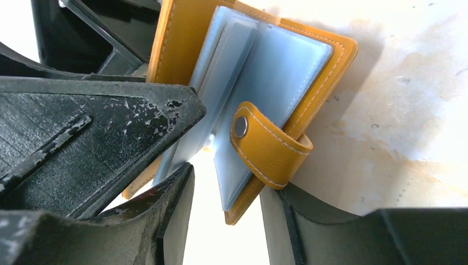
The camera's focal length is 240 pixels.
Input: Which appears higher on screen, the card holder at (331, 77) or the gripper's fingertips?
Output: the card holder at (331, 77)
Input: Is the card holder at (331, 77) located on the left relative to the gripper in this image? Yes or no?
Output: no
